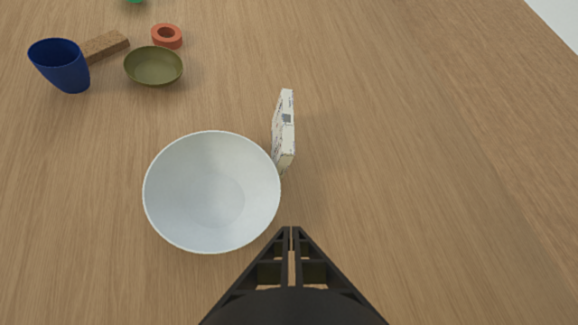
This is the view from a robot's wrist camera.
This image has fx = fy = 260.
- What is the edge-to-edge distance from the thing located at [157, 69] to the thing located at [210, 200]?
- about 14 cm
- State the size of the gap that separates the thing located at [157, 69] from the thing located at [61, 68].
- about 5 cm
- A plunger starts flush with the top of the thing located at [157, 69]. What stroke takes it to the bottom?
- about 2 cm
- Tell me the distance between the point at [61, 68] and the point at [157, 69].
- about 14 cm
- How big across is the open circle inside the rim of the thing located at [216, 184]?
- about 17 cm
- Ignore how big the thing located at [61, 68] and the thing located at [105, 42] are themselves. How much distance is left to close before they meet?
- about 1 cm
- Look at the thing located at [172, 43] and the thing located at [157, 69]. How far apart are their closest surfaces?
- about 2 cm
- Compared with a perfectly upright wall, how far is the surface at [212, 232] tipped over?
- about 59 degrees
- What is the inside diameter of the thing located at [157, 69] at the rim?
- about 9 cm
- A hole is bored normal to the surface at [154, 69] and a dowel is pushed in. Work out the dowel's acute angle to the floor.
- about 90 degrees
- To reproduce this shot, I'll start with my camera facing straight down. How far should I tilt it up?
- about 32 degrees
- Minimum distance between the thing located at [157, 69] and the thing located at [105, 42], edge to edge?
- about 4 cm
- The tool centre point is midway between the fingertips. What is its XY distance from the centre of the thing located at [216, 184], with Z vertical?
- about 11 cm
